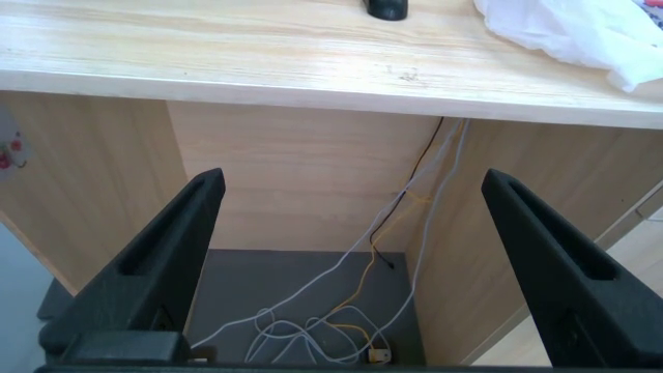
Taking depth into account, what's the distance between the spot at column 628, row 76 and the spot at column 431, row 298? The distance of the spot at column 628, row 76 from the spot at column 431, row 298 is about 81.7 centimeters.
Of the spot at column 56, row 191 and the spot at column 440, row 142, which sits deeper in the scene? As for the spot at column 56, row 191 and the spot at column 440, row 142, the farther away is the spot at column 440, row 142.
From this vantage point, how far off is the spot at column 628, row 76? The image puts the spot at column 628, row 76 at a depth of 31.5 centimeters.
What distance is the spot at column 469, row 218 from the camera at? The z-distance from the camera to the spot at column 469, row 218 is 81.1 centimeters.
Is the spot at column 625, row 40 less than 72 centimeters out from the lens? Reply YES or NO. YES
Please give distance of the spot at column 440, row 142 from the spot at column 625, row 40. From the spot at column 440, row 142 to the spot at column 625, row 40 it is 56.3 centimeters.
